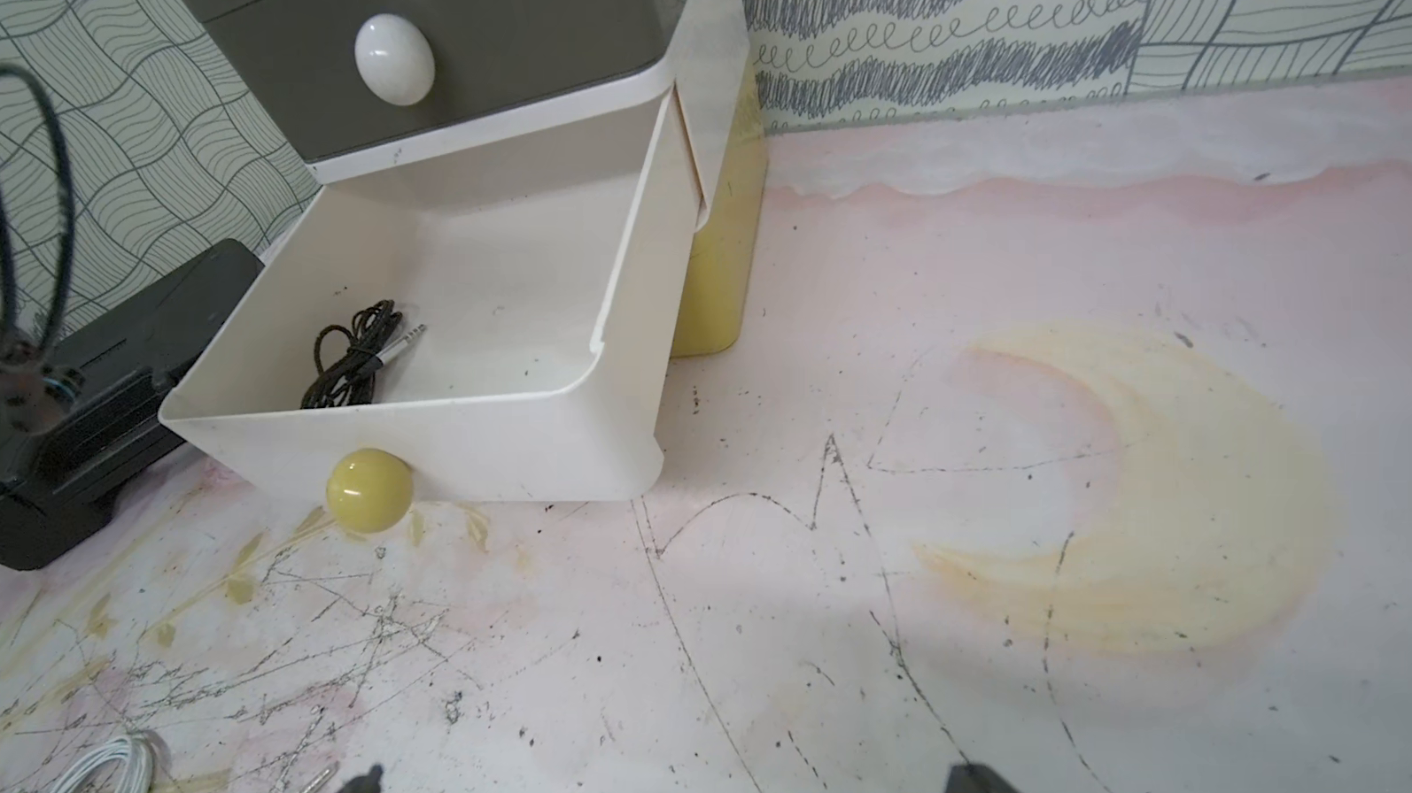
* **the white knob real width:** 28 mm
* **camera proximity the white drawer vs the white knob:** The white knob
